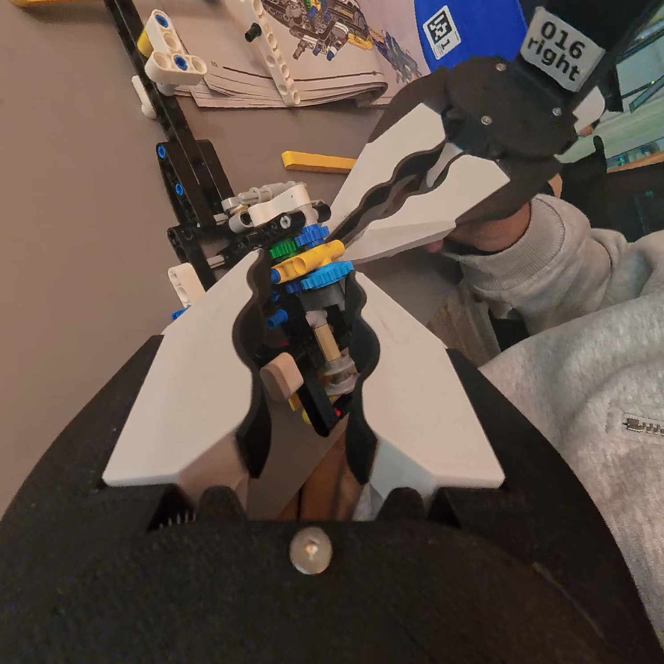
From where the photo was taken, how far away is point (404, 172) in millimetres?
185

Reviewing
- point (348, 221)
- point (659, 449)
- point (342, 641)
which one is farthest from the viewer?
point (659, 449)

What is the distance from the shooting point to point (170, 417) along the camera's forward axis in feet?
0.243

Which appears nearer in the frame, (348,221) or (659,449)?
(348,221)

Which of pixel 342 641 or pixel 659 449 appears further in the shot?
pixel 659 449

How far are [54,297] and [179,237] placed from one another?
0.048 metres

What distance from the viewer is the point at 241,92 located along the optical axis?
0.188 m

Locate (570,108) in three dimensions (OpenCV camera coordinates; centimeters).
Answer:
(13.1, -12.5, 19.6)

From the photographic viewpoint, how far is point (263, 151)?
197 millimetres

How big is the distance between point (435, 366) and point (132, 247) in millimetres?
123

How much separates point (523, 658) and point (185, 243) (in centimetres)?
14.5

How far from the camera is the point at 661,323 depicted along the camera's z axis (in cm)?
24.3

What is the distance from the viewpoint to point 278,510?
170 millimetres

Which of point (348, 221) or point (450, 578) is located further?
point (348, 221)

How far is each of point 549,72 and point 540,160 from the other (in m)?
0.051

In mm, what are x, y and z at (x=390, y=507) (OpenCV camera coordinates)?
(9, 28, 62)

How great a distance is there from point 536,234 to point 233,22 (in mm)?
257

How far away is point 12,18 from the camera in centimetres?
11.5

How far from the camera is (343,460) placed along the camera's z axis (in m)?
0.241

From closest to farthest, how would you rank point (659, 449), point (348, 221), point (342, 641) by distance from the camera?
point (342, 641) < point (348, 221) < point (659, 449)

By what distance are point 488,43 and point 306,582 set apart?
495 millimetres

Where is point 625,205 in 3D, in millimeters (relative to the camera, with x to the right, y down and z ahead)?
(1527, -677, 1905)

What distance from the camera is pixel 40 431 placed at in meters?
0.109
